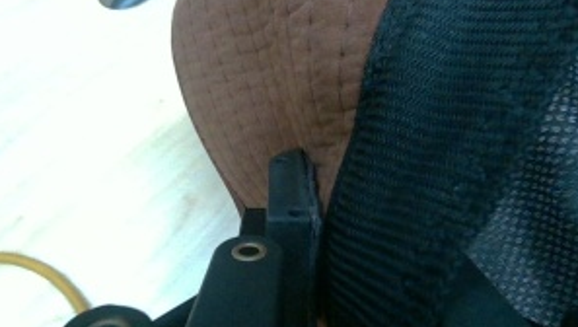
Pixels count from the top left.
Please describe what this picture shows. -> The picture shows a close-up view of a brown, stitched, brim-like piece beside dark woven fabric and mesh, with black gripper parts in front and a pale surface behind.
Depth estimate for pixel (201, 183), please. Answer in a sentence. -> Pixel (201, 183) sits about 9 in away.
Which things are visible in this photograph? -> A brown stitched brim, dark woven fabric, mesh, black gripper parts, a yellowish curved cord-like object and a pale surface are visible.
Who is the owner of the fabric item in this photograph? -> The owner of the fabric item cannot be determined from the photograph.
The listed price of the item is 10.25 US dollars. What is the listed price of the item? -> The listed price of the item is 10.25 US dollars.
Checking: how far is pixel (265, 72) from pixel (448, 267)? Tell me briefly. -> Just about 3 in.
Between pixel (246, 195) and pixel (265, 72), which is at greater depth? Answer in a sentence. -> Pixel (246, 195) is the more distant one.
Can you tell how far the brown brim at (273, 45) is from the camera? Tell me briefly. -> About 4 in from the camera.
